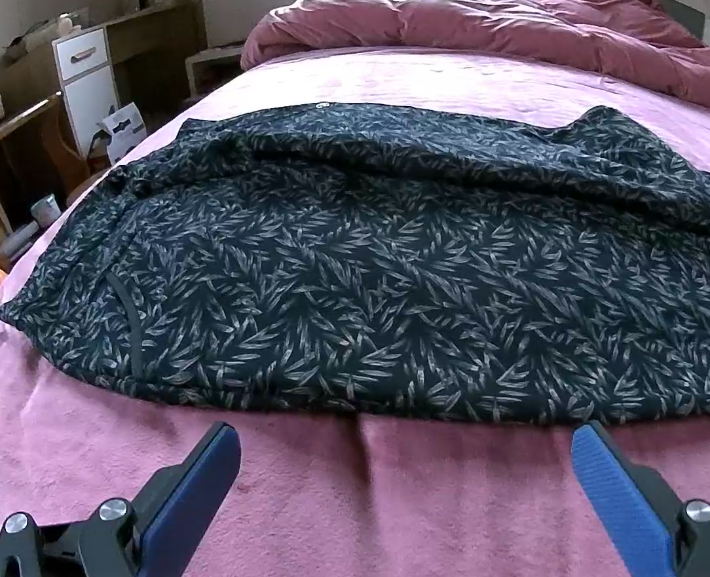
Prompt: Say the depth of the surface at (488,289). Round it.
Response: 20 cm.

Prompt: Which one is closer up, the surface at (315,491) or the surface at (682,179)?
Response: The surface at (315,491).

Prompt: Judging by depth only, is the surface at (404,283) nearer to the viewer than the surface at (399,233)?
Response: Yes.

